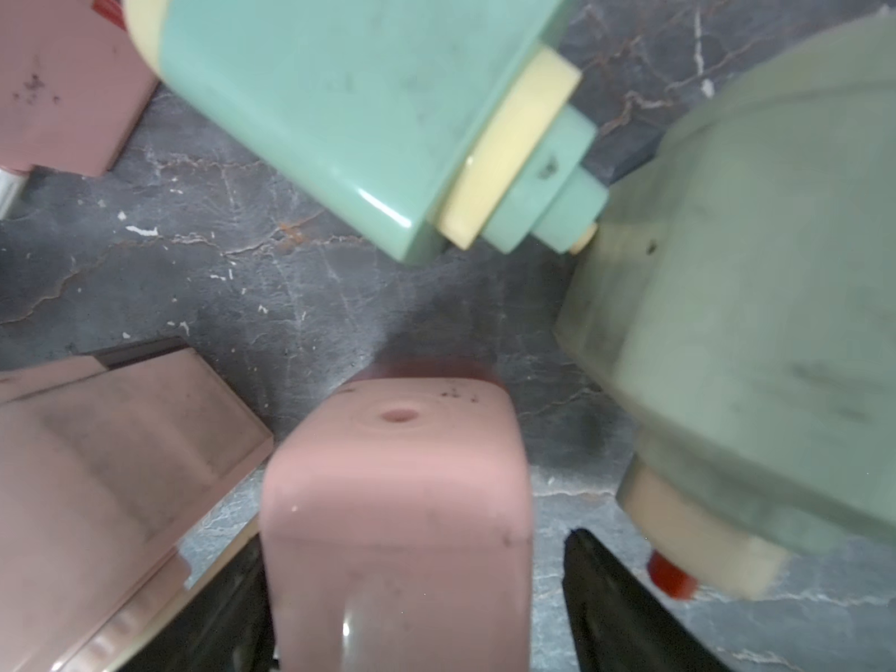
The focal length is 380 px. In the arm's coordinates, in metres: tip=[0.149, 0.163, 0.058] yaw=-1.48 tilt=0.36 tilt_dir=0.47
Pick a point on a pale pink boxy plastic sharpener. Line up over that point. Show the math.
Pale pink boxy plastic sharpener: pixel (395, 512)
Going straight down, the gripper lands at: (425, 548)
Offset right in the picture ≈ -0.002 m
Offset up in the picture ≈ 0.026 m
Picture right, in the arm's axes = (cos(yaw), sin(yaw)) = (cos(-1.48), sin(-1.48)) = (0.091, -0.996)
Picture up, in the arm's axes = (-sin(yaw), cos(yaw)) = (0.996, 0.091)
Move = offset right × picture right + offset up × picture up = -0.002 × (0.091, -0.996) + 0.026 × (0.996, 0.091) = (0.026, 0.004) m
New position = tip + move = (0.149, 0.163) + (0.026, 0.004) = (0.175, 0.167) m
Distance to move = √(0.026² + 0.004²) = 0.026 m
Lined up already (within 0.02 m)? 0.026 ≥ 0.02, so no
